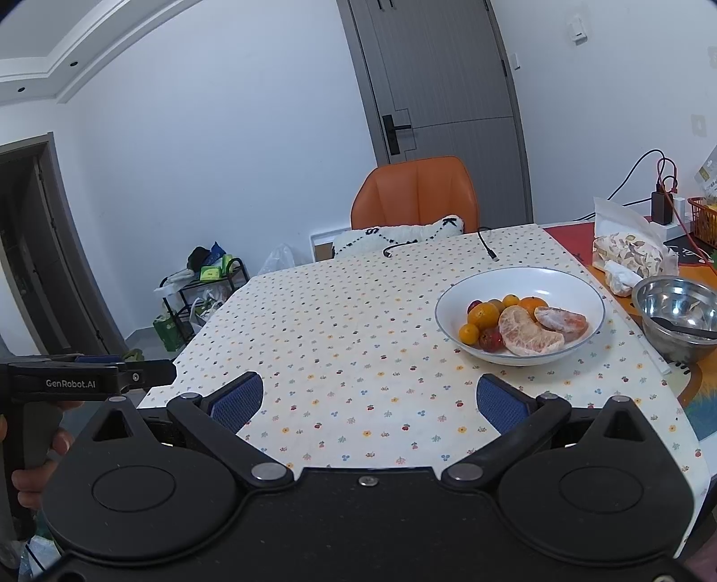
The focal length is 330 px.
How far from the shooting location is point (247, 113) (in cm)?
170.5

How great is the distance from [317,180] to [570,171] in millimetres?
1370

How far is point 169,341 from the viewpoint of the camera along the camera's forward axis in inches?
83.76

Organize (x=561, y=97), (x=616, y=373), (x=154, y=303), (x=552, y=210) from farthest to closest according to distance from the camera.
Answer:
(x=154, y=303), (x=552, y=210), (x=561, y=97), (x=616, y=373)

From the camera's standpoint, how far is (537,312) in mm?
325

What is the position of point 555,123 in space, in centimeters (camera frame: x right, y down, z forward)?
(86.0, -79.4, 121.9)

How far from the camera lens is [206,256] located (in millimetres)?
1983

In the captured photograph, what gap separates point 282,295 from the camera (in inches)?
26.07

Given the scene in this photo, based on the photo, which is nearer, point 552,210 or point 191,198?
point 552,210

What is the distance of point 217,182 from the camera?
6.220 ft

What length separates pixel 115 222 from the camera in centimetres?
203.4

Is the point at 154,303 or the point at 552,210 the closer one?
the point at 552,210

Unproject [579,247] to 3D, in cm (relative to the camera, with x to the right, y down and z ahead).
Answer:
(40.5, -9.2, 55.0)

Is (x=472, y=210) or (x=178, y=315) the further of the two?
(x=178, y=315)

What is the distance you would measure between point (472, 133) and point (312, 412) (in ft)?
5.968

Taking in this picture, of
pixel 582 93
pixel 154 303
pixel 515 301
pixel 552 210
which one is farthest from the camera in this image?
pixel 154 303

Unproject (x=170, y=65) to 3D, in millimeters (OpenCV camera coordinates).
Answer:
(-1318, -1531, 1536)

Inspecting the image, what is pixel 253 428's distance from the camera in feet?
1.084

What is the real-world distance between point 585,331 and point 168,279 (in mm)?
2355

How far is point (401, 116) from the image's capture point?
1671 millimetres

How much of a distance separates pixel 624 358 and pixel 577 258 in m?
0.288

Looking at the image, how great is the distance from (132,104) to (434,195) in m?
2.217

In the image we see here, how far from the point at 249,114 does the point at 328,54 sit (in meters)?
0.590
